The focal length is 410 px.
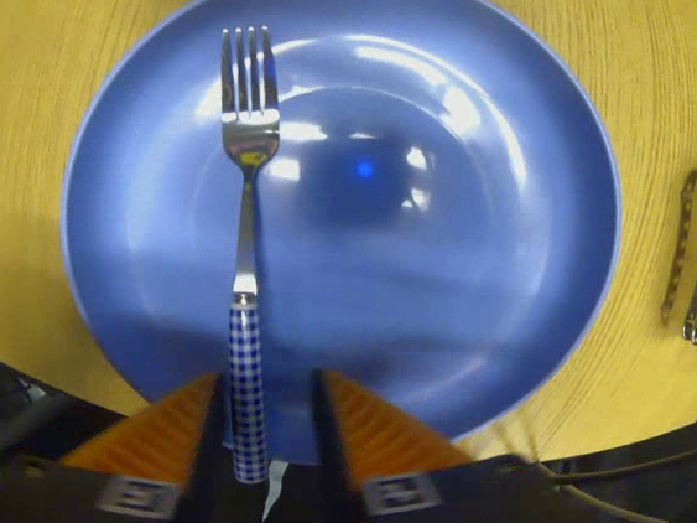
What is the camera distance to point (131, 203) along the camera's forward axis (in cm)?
13.7

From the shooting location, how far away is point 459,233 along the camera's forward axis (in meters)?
0.155

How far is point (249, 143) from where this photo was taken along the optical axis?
0.137m

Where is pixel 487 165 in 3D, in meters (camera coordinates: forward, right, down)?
(0.147, 0.055, -0.040)

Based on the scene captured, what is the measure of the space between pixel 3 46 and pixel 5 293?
154 millimetres

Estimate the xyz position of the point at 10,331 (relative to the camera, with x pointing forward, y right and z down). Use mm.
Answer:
(165, -182, 52)

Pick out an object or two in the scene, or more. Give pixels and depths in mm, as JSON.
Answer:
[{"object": "metal fork", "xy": [250, 128], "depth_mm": 136}, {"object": "round wooden table", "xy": [27, 128], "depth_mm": 136}, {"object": "blue plate", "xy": [462, 254], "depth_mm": 157}]

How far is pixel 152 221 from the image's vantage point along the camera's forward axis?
5.61 inches

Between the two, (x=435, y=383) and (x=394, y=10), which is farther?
(x=435, y=383)

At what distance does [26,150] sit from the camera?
0.455 feet

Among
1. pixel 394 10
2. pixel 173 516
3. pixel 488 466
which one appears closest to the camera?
pixel 173 516

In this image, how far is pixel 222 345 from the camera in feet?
0.518

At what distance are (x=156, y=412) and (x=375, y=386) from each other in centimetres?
9.4

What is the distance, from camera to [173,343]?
0.151m

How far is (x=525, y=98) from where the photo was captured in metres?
0.133

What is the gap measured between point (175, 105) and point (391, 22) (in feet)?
0.292

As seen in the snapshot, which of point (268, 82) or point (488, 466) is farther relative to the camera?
point (268, 82)

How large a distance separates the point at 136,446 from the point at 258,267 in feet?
0.292
